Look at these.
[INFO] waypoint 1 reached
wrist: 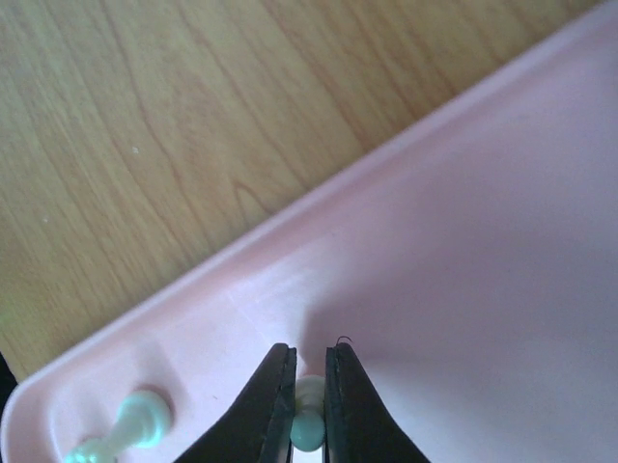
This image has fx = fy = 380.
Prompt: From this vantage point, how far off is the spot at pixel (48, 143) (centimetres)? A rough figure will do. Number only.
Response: 12

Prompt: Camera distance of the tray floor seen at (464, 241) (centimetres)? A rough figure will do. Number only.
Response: 9

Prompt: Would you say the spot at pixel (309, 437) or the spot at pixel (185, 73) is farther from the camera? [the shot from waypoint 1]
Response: spot at pixel (185, 73)

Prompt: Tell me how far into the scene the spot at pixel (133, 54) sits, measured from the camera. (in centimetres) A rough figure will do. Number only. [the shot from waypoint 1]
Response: 11

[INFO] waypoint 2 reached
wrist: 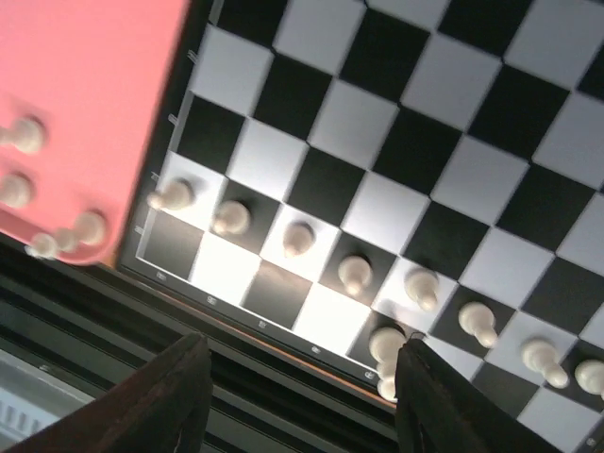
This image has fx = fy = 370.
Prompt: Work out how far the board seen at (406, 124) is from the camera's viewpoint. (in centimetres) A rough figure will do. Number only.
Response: 17

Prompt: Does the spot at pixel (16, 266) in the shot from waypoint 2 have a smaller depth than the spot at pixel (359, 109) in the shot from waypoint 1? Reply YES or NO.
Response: NO

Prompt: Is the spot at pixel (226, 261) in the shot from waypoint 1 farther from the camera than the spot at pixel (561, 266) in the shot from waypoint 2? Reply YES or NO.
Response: NO

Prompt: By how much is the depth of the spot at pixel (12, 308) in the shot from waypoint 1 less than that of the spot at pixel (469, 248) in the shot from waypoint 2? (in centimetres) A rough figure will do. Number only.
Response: 4

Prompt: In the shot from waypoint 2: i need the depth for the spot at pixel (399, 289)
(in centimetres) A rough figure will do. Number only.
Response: 19

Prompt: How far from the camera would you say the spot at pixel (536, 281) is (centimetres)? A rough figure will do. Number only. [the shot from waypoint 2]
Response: 17

